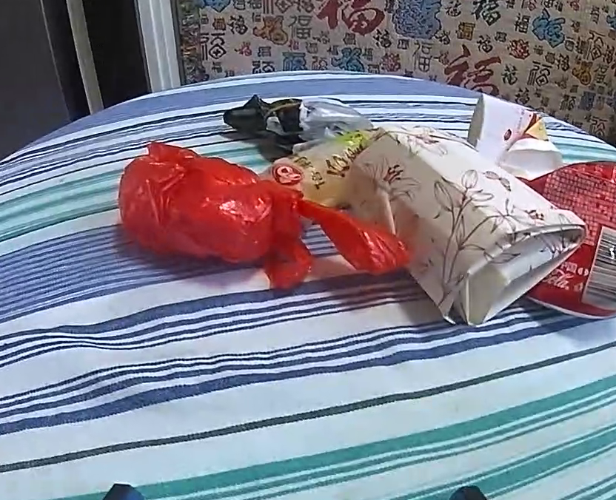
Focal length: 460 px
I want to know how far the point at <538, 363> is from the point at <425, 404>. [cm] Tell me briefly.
Close to 5.2 cm.
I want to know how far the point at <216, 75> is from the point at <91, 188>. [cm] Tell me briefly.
Close to 63.2 cm.
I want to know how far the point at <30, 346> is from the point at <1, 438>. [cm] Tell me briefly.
Close to 4.1 cm.
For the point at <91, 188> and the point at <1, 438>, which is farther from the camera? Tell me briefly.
The point at <91, 188>.
